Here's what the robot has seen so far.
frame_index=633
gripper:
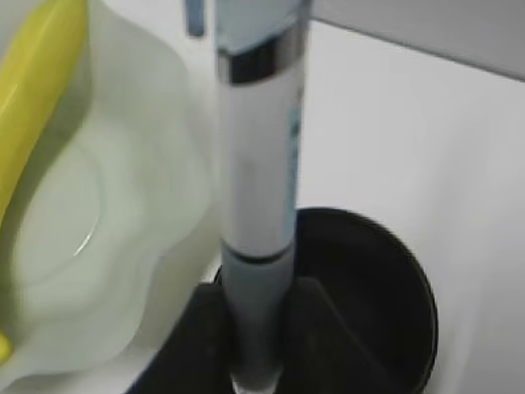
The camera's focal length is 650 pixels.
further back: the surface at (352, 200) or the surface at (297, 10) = The surface at (352, 200).
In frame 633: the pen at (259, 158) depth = 3 inches.
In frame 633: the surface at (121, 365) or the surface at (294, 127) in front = The surface at (294, 127).
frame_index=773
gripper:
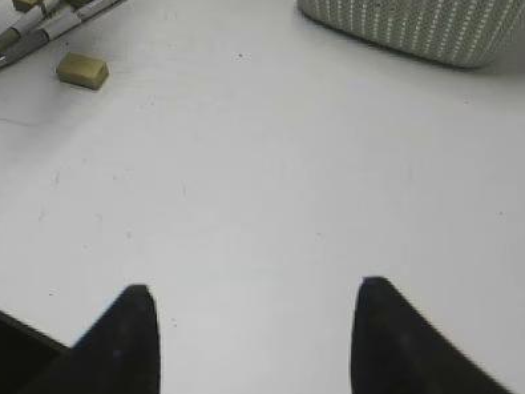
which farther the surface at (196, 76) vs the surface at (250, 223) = The surface at (196, 76).
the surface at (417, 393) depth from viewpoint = 3 inches.
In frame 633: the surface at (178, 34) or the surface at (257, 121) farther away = The surface at (178, 34).
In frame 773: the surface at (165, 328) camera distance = 15 inches.
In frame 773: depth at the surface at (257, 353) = 14 inches.
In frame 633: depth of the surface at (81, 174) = 14 inches.
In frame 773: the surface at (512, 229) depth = 16 inches.
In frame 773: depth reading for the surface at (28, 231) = 16 inches.
